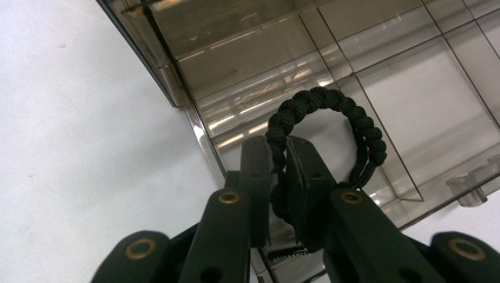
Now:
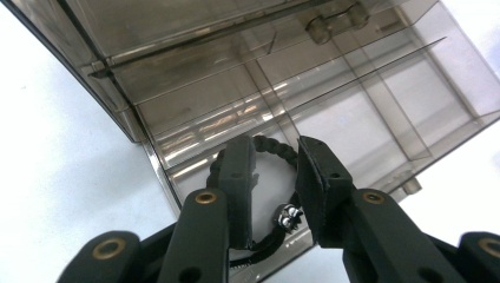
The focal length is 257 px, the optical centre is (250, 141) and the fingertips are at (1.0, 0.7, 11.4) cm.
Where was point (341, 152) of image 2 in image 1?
[416, 125]
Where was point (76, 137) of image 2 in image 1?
[115, 100]
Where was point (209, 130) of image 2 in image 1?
[252, 99]
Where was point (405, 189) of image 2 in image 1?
out of view
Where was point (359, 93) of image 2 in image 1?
[442, 53]
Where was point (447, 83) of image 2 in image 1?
out of view
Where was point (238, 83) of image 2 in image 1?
[290, 41]
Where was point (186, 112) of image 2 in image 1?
[233, 74]
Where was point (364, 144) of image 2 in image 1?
[447, 117]
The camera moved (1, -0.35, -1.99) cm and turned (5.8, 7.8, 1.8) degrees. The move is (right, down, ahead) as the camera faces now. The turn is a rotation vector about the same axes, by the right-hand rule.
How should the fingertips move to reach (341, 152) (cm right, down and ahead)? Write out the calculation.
Match in image 1: (416, 125)
Lens distortion: small
Without the rotation = (416, 125) rotated by (-5.8, -7.8, -1.8) degrees = (370, 147)
Shift in x = 370 − 341 = 29 px
Pixels from centre = 370 − 250 = 120 px
Depth = (focal length × move right − pixels from centre × move ahead) / shift = (257 × 1 − 120 × (-1.99)) / 29 = (257 − (-238.8)) / 29 = 495.8 / 29 = 17.1 cm
Right of the camera = (x − centre x) × depth / focal length = (341 − 250) × 17.1 / 257 = 6.1 cm
Down from the camera = (y − centre y) × depth / focal length = (152 − 141) × 17.1 / 257 = 0.7 cm
From the fingertips = (right, down, depth) − fingertips = (6.1, 0.7, 17.1) − (1.0, 0.7, 11.4) = (5.1, 0.0, 5.7) cm
Would closing now pinch that exact spot? no
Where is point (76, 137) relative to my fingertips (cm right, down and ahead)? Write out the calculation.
Match in image 1: (115, 100)
Lens distortion: small
Without the rotation = (115, 100) rotated by (-5.8, -7.8, -1.8) degrees = (67, 129)
Shift in x = 67 − 76 = -9 px, too small to triangulate
Depth ≈ 14.2 cm
Right of the camera = (x − centre x) × depth / focal length = (76 − 250) × 14.2 / 257 = -9.6 cm
Down from the camera = (y − centre y) × depth / focal length = (137 − 141) × 14.2 / 257 = -0.2 cm
From the fingertips = (right, down, depth) − fingertips = (-9.6, -0.2, 14.2) − (1.0, 0.7, 11.4) = (-10.6, -0.9, 2.8) cm
Would closing now pinch that exact spot? no
